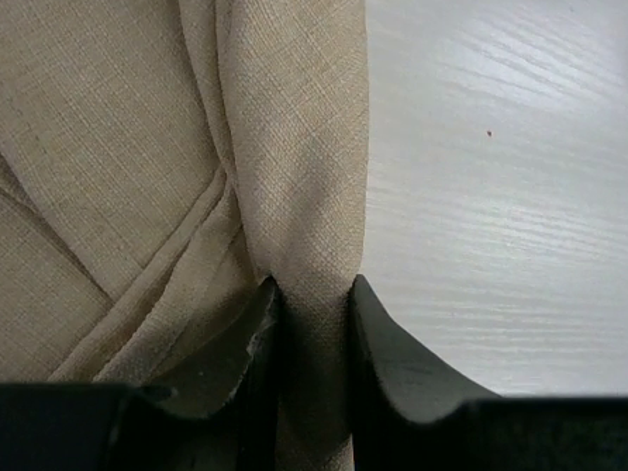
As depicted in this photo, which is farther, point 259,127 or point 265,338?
point 259,127

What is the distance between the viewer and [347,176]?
0.141 m

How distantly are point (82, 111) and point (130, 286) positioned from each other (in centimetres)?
4.5

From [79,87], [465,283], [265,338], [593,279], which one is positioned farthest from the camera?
[593,279]

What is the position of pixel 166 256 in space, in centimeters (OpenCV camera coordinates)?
(-3.8, 0.5, 14.2)

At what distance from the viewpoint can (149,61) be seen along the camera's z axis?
5.60 inches

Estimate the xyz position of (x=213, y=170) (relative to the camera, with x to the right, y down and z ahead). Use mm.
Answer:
(-27, -18, 149)

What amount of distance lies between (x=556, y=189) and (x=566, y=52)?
5.6 centimetres

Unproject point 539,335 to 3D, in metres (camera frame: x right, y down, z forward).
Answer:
(0.084, 0.037, 0.206)

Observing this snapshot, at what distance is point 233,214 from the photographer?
14.8 centimetres

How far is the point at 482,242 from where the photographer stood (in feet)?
0.636

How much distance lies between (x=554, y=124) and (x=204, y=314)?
153 mm

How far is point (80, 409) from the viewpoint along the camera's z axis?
0.037 m

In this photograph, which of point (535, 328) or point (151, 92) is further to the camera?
point (535, 328)

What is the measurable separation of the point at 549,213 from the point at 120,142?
0.513 ft

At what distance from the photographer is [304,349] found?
137 mm

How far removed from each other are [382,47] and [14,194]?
116 mm

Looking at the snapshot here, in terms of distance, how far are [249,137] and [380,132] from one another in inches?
2.17

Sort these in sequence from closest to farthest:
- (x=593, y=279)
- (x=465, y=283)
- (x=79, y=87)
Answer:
(x=79, y=87) < (x=465, y=283) < (x=593, y=279)

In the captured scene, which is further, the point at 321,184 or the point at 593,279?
the point at 593,279

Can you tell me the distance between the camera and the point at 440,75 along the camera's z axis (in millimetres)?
187

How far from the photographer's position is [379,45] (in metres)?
0.176

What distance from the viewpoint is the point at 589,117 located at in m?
0.221
